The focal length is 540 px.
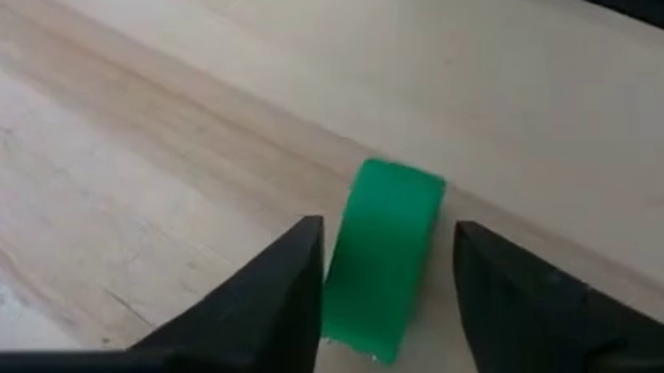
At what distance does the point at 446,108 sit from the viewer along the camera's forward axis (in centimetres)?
13.7

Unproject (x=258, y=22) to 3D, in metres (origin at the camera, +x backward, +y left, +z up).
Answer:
(-0.153, 0.021, 0.048)

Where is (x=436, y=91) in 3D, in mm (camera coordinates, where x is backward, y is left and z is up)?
(-139, -28, 25)

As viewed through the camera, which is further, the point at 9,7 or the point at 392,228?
the point at 9,7

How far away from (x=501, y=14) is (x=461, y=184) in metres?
0.052

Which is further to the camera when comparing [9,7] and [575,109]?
[9,7]

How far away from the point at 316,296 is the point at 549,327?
0.128 ft

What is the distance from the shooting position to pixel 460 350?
0.117 metres

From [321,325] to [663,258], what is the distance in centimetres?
7.8

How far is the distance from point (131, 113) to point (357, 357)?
3.50 inches

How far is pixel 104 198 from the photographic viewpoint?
0.140 meters

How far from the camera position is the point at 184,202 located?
0.137m

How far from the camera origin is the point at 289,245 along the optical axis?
9.3 centimetres

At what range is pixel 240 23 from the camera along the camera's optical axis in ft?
0.506

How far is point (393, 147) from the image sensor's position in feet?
0.442

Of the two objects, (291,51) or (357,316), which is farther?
(291,51)

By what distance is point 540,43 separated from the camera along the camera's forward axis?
140 millimetres
